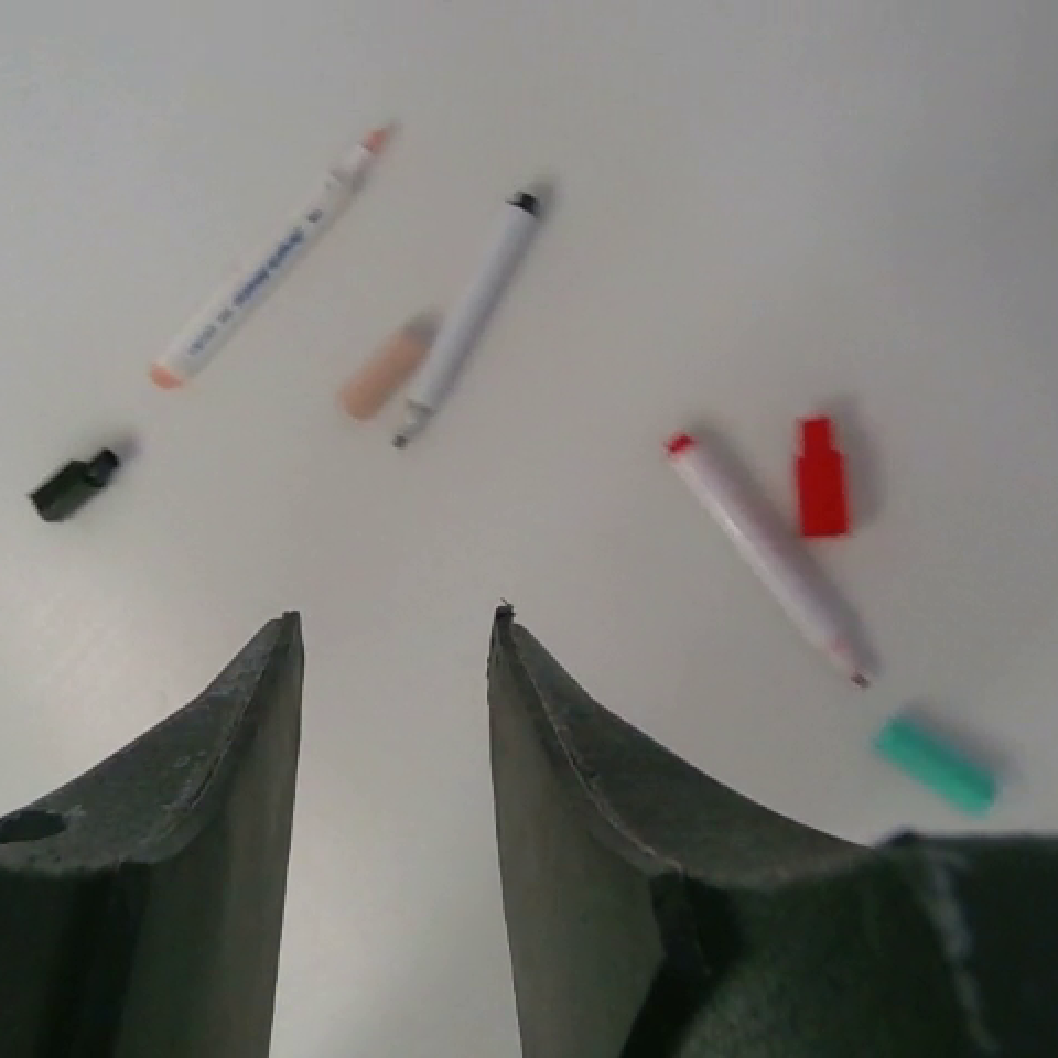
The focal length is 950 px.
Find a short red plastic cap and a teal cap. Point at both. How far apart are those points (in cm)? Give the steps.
Short red plastic cap: pixel (821, 477), depth ≈ 26.1 cm
Teal cap: pixel (935, 761), depth ≈ 25.5 cm
Offset in the image plane ≈ 8.2 cm
Depth offset = 26.1 - 25.5 = 0.6 cm
Distance = sqrt(offset in the image plane^2 + depth offset^2) = sqrt(8.2^2 + 0.6^2) = 8.2 cm
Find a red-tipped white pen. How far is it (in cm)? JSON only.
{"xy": [765, 552], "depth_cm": 26.8}
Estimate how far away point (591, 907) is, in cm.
6.8
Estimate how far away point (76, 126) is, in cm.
34.5
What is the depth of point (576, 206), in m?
0.29
